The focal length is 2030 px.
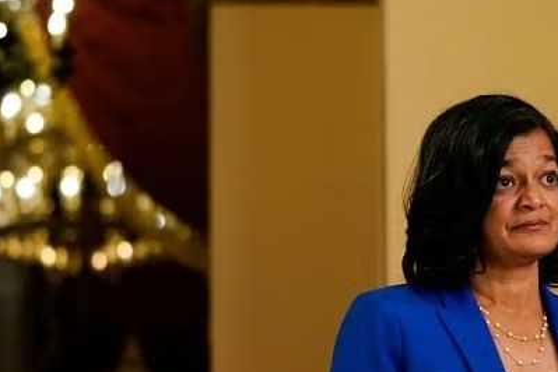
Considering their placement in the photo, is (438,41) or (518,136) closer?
(518,136)

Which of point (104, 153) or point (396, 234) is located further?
point (104, 153)

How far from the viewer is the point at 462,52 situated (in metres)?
5.16

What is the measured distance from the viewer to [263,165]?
8.46m

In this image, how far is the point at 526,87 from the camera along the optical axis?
517 cm

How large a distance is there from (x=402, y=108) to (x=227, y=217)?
3326 millimetres

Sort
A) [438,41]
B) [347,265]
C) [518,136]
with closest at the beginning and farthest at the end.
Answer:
[518,136] → [438,41] → [347,265]

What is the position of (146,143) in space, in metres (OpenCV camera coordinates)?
(-0.72, -0.23, 10.99)

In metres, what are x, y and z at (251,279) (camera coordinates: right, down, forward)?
(-0.11, 0.38, 8.34)

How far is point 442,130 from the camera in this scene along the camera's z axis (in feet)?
10.7

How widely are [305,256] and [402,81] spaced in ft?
10.8

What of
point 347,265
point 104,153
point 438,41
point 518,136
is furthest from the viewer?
point 104,153

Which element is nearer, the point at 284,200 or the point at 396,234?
the point at 396,234

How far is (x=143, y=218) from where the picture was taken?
41.6 ft

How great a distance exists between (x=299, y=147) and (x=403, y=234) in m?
3.34

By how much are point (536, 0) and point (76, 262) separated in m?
8.77

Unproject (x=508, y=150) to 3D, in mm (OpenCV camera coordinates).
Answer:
(363, -56, 3231)

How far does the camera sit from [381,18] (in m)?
5.35

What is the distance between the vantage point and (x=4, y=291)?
14.4 m

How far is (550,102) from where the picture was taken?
203 inches

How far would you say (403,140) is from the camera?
512cm

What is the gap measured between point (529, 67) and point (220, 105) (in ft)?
11.2

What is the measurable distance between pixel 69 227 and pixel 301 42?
4728mm
